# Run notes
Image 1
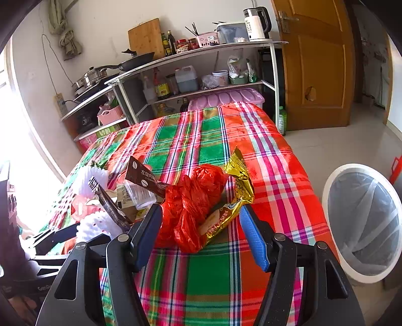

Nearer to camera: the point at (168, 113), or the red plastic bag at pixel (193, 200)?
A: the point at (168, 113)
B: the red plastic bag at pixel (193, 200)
B: the red plastic bag at pixel (193, 200)
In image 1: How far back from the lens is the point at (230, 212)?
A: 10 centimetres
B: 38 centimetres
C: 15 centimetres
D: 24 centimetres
C: 15 centimetres
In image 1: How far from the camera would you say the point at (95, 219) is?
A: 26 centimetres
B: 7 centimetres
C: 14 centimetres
C: 14 centimetres
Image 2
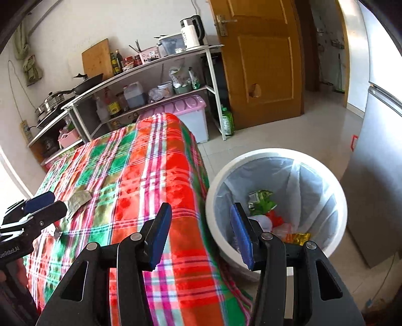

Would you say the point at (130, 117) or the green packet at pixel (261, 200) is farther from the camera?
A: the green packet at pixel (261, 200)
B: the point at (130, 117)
B: the point at (130, 117)
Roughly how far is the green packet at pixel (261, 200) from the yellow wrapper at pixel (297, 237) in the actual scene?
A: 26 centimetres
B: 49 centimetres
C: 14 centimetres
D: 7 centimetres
C: 14 centimetres
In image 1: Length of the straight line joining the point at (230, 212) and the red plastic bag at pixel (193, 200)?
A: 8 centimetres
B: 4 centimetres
B: 4 centimetres
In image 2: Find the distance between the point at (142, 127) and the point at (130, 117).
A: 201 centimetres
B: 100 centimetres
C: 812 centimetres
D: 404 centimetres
B: 100 centimetres
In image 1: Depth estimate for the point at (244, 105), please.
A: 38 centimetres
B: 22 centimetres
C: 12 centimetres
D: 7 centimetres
A: 38 centimetres
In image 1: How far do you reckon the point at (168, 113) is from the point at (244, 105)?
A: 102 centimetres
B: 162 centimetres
A: 102 centimetres
